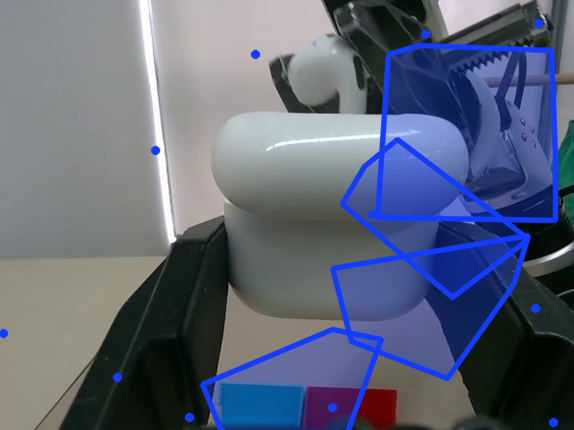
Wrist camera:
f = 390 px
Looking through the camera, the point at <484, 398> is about seven centimetres away.
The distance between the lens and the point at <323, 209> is eight centimetres.
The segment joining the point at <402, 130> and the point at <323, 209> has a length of two centimetres.
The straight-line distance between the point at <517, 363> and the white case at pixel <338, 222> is four centimetres.
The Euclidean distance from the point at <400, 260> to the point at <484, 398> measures three centimetres.
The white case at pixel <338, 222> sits eight centimetres from the camera.
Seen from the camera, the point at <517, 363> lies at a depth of six centimetres.
